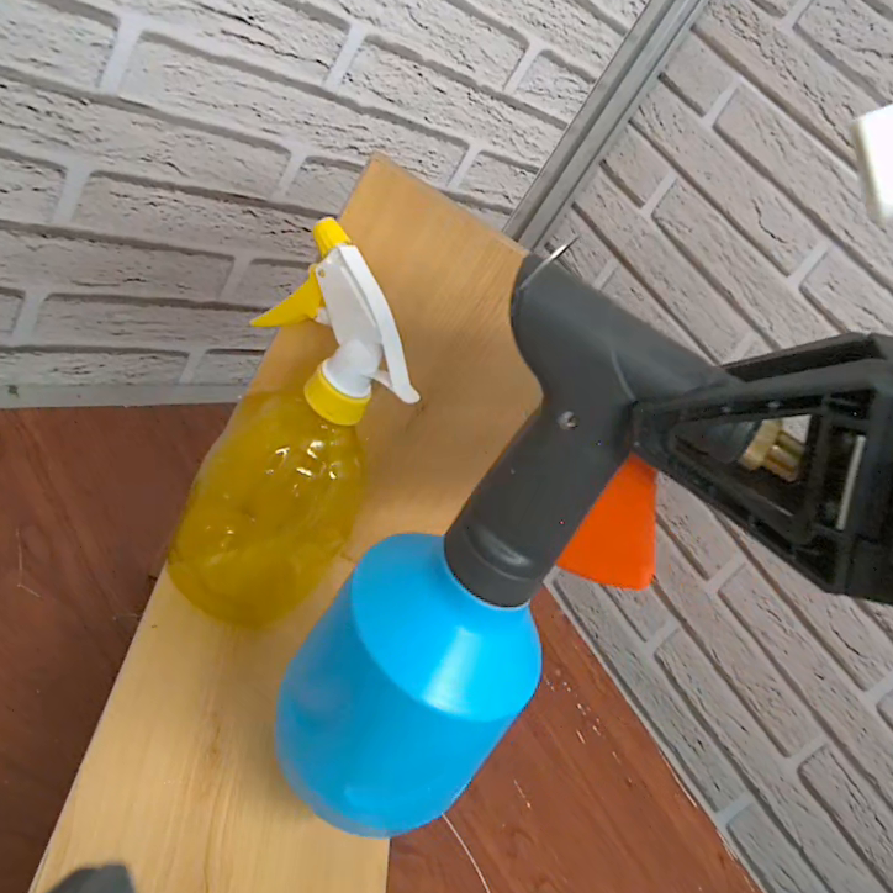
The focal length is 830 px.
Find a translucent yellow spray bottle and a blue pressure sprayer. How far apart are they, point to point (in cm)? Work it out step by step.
Translucent yellow spray bottle: at (274, 496), depth ≈ 42.3 cm
Blue pressure sprayer: at (415, 676), depth ≈ 32.2 cm
Offset in the image plane ≈ 10.3 cm
Depth offset = 42.3 - 32.2 = 10.1 cm
Straight-line distance = sqrt(offset in the image plane^2 + depth offset^2) = sqrt(10.3^2 + 10.1^2) = 14.4 cm
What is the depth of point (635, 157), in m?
0.780
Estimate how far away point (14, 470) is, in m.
0.533
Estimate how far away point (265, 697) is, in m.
0.437
